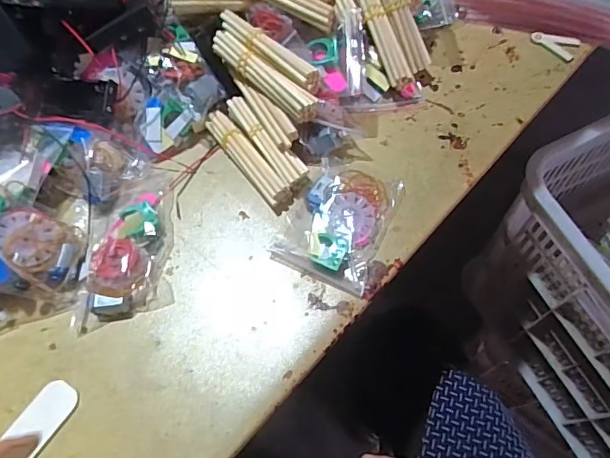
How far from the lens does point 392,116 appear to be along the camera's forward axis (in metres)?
0.44

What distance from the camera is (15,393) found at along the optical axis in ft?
1.18

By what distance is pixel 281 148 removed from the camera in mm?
402

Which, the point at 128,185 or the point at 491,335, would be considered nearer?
the point at 128,185

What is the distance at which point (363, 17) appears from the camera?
1.395 feet

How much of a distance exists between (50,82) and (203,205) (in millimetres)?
151

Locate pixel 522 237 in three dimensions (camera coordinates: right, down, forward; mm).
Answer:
(263, 11, 576)

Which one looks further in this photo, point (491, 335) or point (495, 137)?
point (491, 335)

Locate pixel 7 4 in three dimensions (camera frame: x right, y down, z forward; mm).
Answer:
(-211, -160, 366)

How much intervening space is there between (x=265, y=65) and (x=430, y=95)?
0.509ft

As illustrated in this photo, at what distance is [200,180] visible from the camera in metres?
0.42

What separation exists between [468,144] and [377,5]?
5.67 inches

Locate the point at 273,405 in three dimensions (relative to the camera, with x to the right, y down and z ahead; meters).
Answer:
(-0.021, 0.120, 0.337)

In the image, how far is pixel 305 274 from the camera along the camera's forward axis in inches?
14.89

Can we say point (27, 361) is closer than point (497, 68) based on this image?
Yes

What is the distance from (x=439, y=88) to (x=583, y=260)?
0.22 meters

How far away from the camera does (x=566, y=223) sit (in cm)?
47.9

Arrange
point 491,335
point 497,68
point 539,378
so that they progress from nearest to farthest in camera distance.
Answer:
point 497,68 → point 539,378 → point 491,335

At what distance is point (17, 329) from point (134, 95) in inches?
8.02

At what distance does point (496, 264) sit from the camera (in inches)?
26.42

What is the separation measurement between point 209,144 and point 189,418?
0.23 metres

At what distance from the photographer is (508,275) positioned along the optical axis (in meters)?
0.65

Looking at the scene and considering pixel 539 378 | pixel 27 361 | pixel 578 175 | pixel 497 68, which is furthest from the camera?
pixel 539 378
